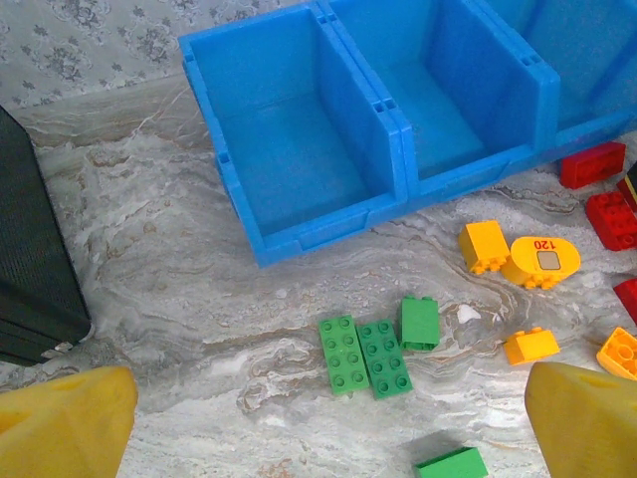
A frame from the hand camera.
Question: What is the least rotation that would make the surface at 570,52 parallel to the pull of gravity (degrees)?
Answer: 2 degrees

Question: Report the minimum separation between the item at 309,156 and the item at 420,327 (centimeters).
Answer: 7.5 centimeters

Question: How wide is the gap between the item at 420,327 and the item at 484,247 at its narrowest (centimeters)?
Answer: 5.9 centimeters

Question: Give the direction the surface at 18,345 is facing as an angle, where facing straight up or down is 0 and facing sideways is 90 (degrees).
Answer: 90 degrees

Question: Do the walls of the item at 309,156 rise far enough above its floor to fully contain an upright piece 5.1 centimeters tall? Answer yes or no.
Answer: Yes

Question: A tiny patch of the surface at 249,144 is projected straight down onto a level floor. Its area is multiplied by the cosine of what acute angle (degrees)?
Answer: 1 degree

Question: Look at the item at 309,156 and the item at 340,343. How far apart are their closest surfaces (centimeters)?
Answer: 6.4 centimeters

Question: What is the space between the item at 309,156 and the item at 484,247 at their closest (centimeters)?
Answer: 6.1 centimeters

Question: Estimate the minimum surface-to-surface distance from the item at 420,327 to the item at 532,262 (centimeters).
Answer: 8.2 centimeters

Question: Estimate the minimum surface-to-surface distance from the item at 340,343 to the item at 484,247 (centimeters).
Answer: 12.6 centimeters

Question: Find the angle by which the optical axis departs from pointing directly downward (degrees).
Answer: 27 degrees

